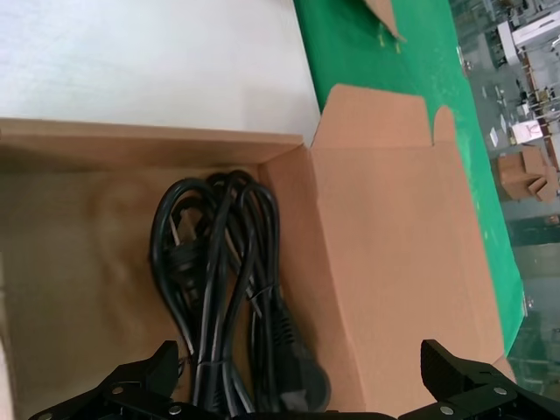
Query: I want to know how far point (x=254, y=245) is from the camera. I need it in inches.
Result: approximately 9 in
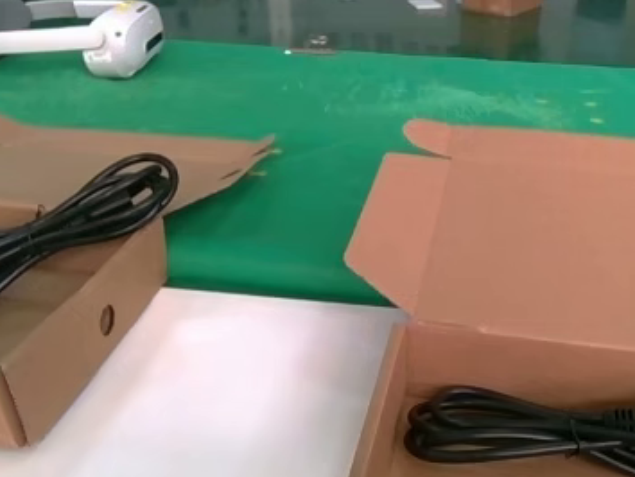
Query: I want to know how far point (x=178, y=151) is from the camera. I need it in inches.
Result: approximately 28 in
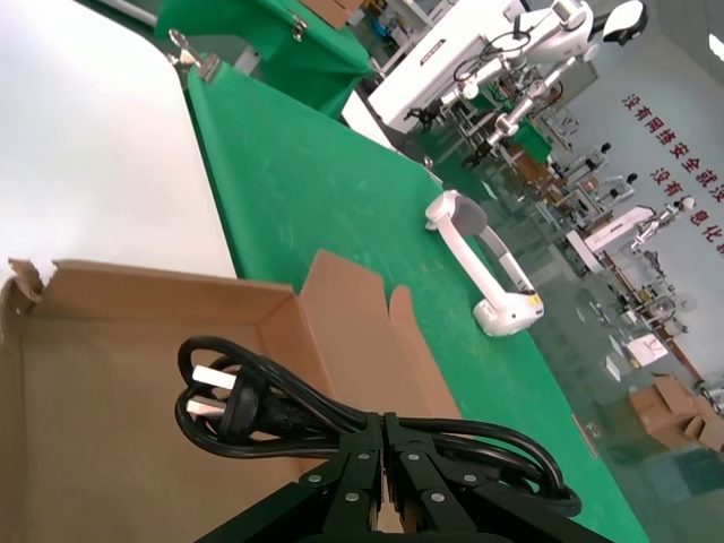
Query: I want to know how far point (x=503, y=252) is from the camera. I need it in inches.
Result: approximately 31 in
